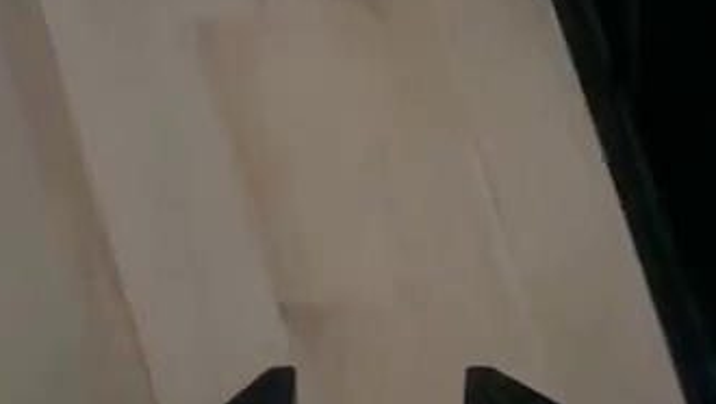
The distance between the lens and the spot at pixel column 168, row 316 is 21.7 cm.
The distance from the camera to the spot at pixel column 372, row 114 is 26.2 cm.
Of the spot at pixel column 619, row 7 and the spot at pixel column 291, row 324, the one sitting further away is the spot at pixel column 619, row 7.
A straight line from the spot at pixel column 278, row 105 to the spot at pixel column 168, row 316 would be 8.3 cm long.
